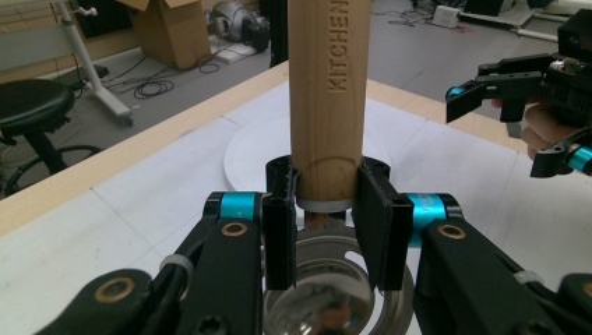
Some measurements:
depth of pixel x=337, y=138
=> around 3.5 in
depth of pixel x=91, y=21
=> around 81.3 in
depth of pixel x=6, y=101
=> around 34.8 in
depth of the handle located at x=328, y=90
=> around 3.4 in
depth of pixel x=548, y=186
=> around 14.4 in
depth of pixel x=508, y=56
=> around 89.5 in
